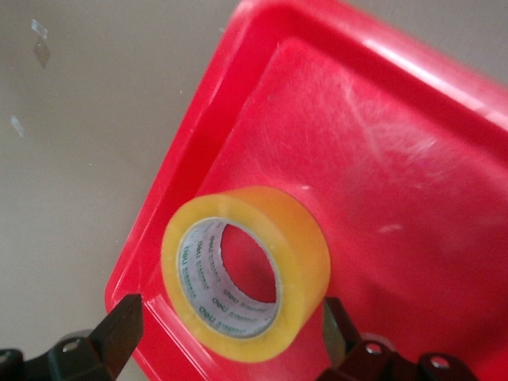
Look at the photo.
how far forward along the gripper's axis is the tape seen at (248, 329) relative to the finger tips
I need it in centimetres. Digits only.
4
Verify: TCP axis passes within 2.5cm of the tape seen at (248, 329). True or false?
false
